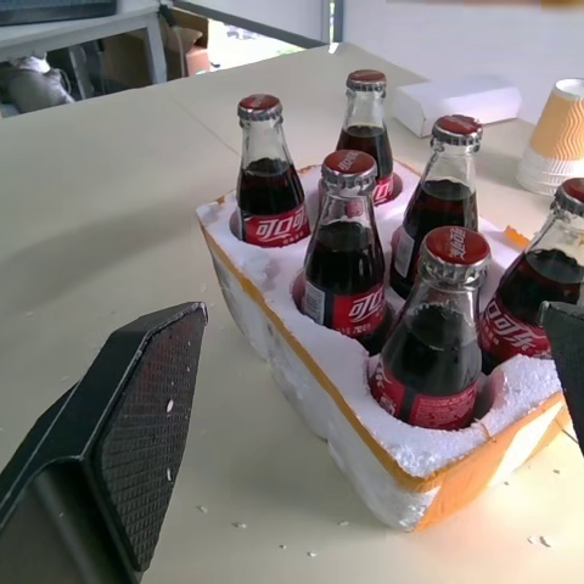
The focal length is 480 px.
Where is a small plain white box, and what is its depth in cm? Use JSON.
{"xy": [454, 102], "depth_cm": 62.4}
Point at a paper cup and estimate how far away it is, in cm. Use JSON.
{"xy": [566, 136], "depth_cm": 50.6}
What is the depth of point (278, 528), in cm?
27.9
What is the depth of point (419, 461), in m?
0.205
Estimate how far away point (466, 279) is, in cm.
18.8
